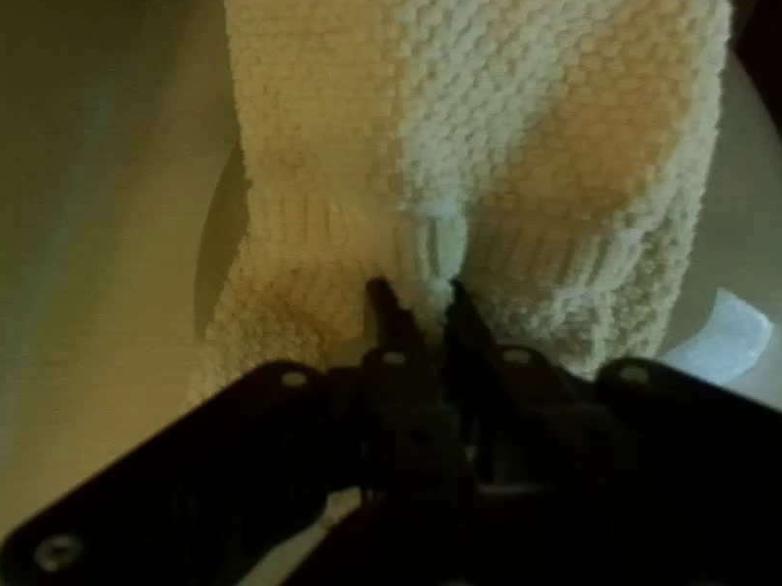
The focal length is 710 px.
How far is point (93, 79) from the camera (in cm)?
53.6
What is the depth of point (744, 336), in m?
0.221
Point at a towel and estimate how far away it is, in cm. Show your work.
Pixel: (470, 81)
Edges: (239, 135), (712, 158)
Size in pixels = sqrt((712 - 239)^2 + (158 - 135)^2) = 474 px
Actual size ≈ 10.3 cm
Depth = focal length * actual size / size in pixels = 710 * 10.3 / 474 = 15.4 cm
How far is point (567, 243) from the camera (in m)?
0.156
